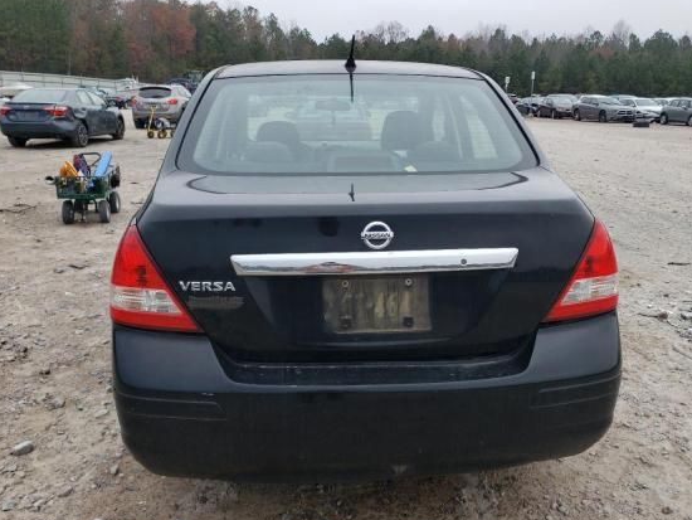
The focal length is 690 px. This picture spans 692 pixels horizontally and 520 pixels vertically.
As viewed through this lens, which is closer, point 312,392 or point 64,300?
point 312,392

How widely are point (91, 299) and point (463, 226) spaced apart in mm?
3948

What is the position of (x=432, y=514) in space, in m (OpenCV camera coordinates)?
(0.34, 1.01, 2.71)

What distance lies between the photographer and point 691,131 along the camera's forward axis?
3203cm

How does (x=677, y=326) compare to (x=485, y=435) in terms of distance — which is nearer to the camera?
(x=485, y=435)

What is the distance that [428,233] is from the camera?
213cm

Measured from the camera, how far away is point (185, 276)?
2149 mm

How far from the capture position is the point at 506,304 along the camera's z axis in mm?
2187

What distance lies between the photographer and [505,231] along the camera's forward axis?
2.17 meters

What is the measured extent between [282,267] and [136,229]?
53 cm

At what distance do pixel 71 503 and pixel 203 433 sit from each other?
1.01m

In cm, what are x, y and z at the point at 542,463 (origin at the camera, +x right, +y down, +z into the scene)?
(88, 91, 305)

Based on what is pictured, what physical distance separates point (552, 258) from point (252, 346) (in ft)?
3.29

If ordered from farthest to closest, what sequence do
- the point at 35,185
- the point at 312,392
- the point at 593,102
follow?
1. the point at 593,102
2. the point at 35,185
3. the point at 312,392

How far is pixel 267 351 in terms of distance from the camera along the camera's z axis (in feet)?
7.16

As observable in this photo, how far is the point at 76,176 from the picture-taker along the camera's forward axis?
7.83 metres

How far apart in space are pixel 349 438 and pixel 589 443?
86 centimetres

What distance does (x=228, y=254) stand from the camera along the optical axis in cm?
211

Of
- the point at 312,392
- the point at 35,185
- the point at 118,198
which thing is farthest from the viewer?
the point at 35,185

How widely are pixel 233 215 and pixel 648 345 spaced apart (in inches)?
129

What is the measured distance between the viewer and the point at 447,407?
7.06 feet

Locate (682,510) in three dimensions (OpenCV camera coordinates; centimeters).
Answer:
(135, 101, 273)

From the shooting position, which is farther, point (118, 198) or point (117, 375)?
point (118, 198)
